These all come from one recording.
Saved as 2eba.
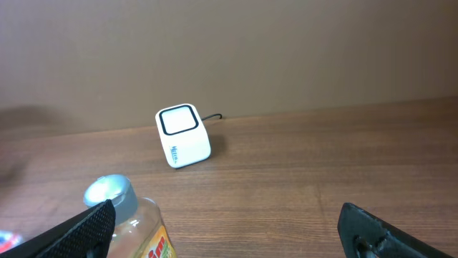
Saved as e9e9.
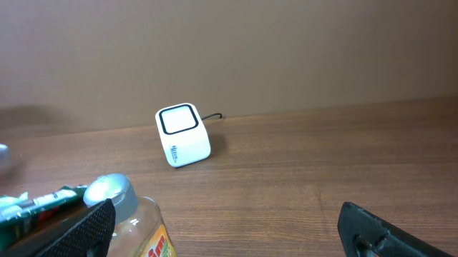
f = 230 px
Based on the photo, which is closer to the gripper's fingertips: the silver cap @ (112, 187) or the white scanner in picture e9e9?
silver cap
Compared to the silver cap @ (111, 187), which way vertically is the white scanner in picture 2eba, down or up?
up
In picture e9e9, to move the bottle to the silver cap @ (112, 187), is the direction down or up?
up
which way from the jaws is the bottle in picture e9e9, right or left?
left
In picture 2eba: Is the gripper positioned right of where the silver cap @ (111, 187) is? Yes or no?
Yes.
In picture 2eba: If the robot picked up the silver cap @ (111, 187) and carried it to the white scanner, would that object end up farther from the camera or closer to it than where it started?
farther
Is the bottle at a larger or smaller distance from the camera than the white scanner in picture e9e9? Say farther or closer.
closer
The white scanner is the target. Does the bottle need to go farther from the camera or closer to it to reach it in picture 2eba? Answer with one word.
farther
